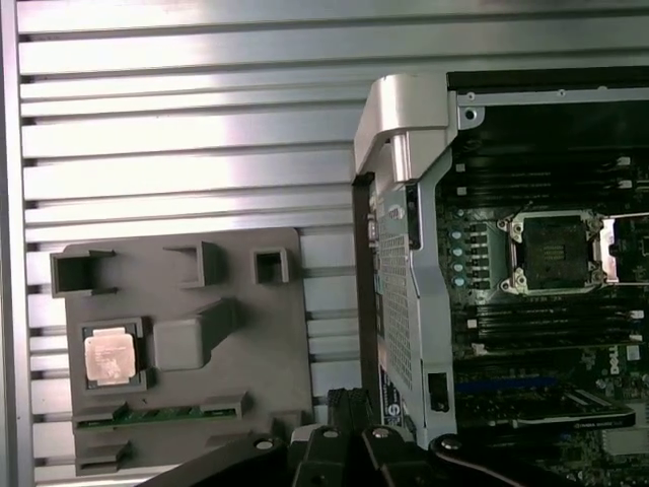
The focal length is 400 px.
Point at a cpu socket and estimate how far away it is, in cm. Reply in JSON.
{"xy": [553, 261], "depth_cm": 36.1}
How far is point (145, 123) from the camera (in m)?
0.378
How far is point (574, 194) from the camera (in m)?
0.363
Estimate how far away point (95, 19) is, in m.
0.379
